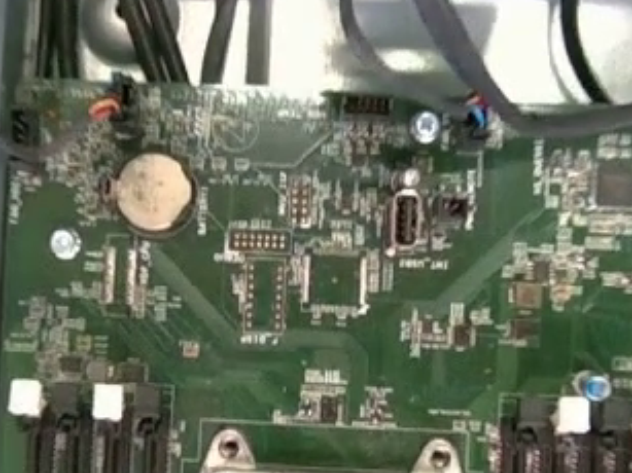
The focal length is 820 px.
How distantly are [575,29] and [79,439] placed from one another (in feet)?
0.56

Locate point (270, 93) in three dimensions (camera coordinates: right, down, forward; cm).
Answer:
(-1.2, -3.8, 22.3)

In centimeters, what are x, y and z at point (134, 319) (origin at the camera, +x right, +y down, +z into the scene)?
(-4.8, 2.2, 21.5)

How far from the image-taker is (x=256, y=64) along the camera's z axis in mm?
239

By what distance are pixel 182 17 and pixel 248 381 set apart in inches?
4.20

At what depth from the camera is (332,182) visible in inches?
8.71

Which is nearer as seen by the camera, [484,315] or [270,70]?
[484,315]

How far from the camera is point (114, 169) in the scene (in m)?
0.22

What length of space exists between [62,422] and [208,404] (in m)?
0.04

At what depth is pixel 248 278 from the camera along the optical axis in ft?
0.71

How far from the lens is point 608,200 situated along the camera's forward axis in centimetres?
22.3

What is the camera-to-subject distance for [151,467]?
0.21 metres

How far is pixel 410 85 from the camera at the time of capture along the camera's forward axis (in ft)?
0.77

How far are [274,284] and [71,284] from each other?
0.05 m

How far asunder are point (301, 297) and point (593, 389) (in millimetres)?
79

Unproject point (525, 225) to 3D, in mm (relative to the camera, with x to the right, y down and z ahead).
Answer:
(56, -3, 222)

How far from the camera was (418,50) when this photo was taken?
0.786 feet

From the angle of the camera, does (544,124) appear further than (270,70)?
No

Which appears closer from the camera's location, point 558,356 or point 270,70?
point 558,356

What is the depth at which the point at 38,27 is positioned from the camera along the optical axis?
238mm

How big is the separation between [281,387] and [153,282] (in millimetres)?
44
